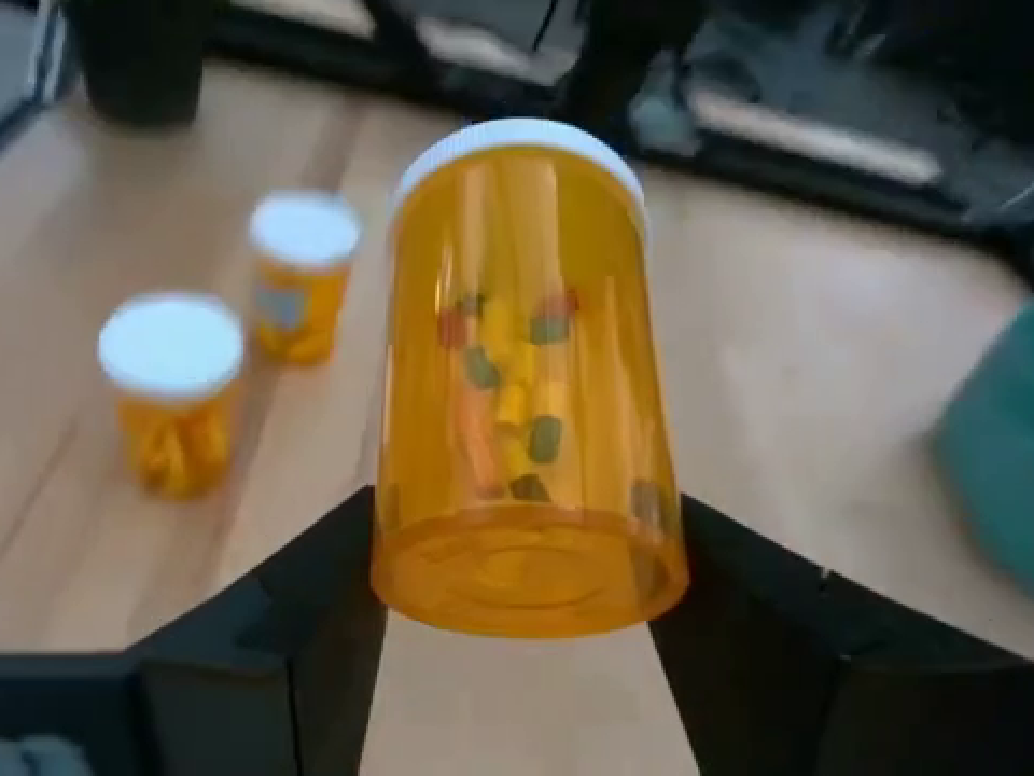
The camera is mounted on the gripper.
- What is the maximum extent of the orange medicine bottle at column 531, row 548 (cm)?
- 7.6 centimetres
- From the orange medicine bottle at column 531, row 548, how far is the small potted green plant at column 138, row 35 (cm)?
- 40.1 centimetres
- I'm wondering whether the white cap at column 171, row 343 is less wide than 6 centimetres. Write 1 for yes and 0 for no.
- 1
